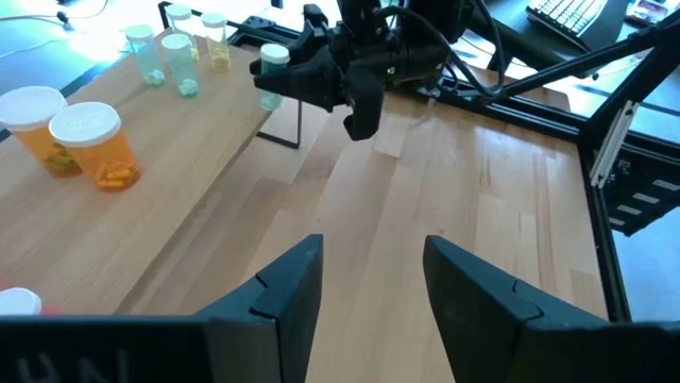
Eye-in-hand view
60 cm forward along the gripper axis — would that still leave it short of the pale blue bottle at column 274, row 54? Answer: No.
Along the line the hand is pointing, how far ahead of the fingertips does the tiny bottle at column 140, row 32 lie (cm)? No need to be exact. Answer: 27 cm ahead.
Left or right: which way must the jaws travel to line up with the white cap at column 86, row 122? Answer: Looks like left.
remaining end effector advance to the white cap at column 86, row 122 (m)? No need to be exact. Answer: Roughly 0.16 m.
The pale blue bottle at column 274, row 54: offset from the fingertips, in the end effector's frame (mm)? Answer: Shift 77 mm left, 70 mm up and 264 mm forward.
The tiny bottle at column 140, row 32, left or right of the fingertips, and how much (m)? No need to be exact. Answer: Looks like 0.21 m left.
